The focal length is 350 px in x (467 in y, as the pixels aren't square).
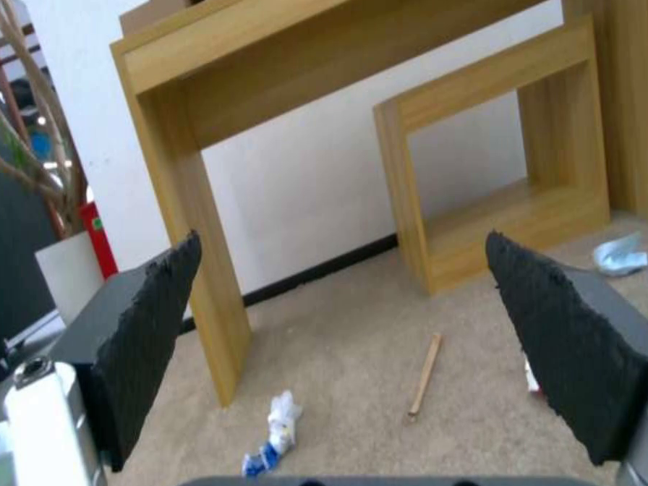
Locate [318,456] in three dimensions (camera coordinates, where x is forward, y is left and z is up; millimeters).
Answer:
(744, 12, -342)

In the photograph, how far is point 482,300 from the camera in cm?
101.3

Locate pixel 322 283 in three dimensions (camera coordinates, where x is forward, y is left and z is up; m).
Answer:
(1.574, 0.006, -0.137)

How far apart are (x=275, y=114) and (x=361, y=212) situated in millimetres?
559

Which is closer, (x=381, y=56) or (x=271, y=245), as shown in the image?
(x=381, y=56)

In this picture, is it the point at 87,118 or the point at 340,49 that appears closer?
the point at 340,49

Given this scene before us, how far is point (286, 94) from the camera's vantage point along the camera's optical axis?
120.9 centimetres

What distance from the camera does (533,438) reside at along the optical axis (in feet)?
1.986

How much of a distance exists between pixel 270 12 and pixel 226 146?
2.521ft

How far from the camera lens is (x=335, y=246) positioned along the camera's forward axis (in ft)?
5.325

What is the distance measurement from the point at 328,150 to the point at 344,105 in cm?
16.0

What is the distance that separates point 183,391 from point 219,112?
2.398 ft

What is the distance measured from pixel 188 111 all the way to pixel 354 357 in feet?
2.743

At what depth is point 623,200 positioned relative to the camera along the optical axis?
1.129 metres

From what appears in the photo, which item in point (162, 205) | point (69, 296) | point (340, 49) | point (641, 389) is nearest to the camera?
point (641, 389)

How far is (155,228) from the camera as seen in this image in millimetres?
1587

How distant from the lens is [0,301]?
83.36 inches

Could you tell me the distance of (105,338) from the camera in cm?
7.4

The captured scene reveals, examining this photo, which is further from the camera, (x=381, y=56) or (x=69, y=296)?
(x=69, y=296)

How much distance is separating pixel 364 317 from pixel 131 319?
1.131m

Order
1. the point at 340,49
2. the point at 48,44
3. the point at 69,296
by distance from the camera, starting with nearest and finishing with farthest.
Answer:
the point at 340,49 → the point at 48,44 → the point at 69,296

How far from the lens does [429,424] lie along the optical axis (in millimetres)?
716

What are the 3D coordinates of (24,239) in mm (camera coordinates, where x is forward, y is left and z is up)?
(2393, 2091, 17)
